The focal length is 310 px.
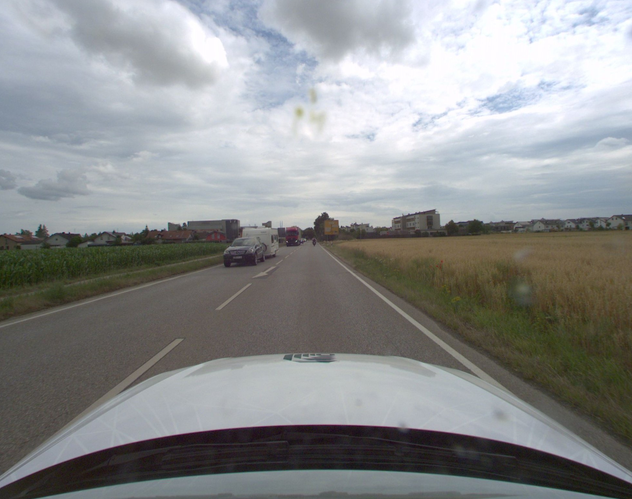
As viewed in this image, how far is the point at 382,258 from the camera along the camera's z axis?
15703 millimetres

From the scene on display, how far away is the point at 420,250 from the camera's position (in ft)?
48.0

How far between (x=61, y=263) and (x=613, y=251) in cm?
2333

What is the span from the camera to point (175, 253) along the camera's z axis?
3052 cm

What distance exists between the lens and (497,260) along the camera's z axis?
839cm

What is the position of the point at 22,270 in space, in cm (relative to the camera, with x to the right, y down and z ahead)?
(-1344, 94, 1392)

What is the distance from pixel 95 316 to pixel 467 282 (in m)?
8.29

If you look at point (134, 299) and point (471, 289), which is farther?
point (134, 299)

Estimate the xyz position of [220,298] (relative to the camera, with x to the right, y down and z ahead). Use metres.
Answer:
(-2.46, 1.23, 7.96)

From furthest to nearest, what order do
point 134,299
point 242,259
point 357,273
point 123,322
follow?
point 242,259 > point 357,273 > point 134,299 > point 123,322

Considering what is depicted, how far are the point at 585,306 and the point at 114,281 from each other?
12389 millimetres

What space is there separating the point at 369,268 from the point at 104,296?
1045cm

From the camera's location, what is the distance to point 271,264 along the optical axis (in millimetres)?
18432

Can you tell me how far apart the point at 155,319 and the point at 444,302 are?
576 cm

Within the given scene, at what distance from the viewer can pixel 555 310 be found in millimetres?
4716

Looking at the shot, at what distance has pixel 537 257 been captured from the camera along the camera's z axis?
9081 millimetres

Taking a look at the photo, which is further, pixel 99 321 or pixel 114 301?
pixel 114 301

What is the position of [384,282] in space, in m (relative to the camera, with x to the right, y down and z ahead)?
(2.18, 1.04, 10.24)

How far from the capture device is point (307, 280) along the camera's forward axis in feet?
36.9

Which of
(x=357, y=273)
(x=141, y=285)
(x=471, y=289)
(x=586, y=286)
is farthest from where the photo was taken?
(x=357, y=273)

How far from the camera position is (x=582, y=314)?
4.60 m

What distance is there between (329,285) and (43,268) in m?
14.9

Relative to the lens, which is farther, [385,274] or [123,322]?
[385,274]
